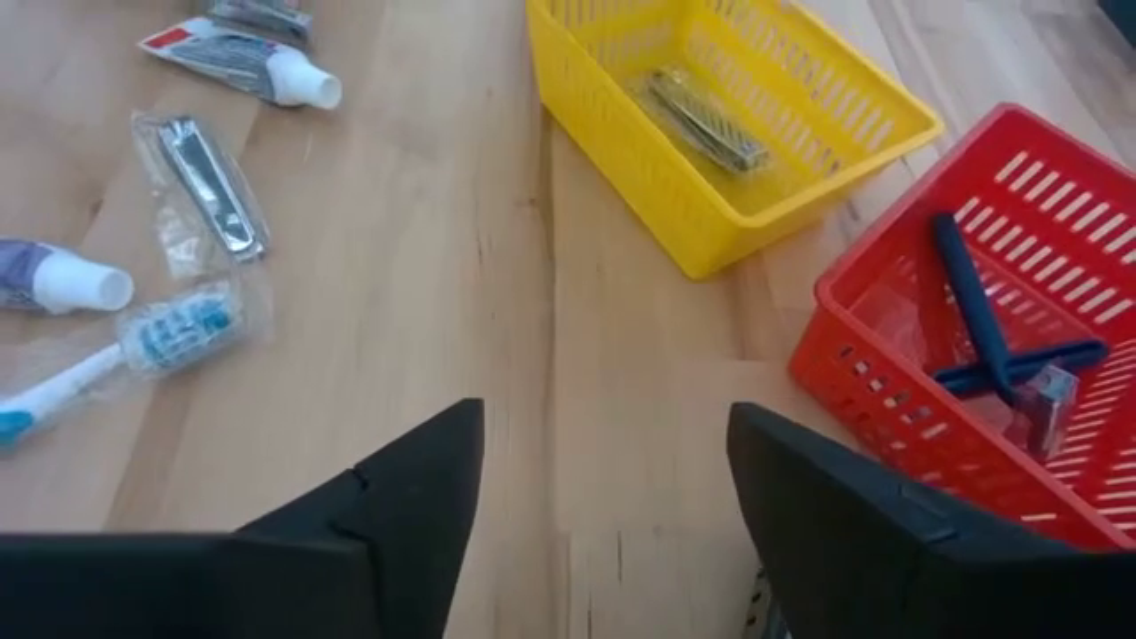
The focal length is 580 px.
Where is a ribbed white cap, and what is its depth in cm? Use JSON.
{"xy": [77, 283], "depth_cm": 19.3}
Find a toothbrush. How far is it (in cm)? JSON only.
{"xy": [187, 327], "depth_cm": 19.4}
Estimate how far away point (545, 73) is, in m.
0.265
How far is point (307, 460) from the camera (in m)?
0.190
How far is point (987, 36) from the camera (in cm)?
36.4
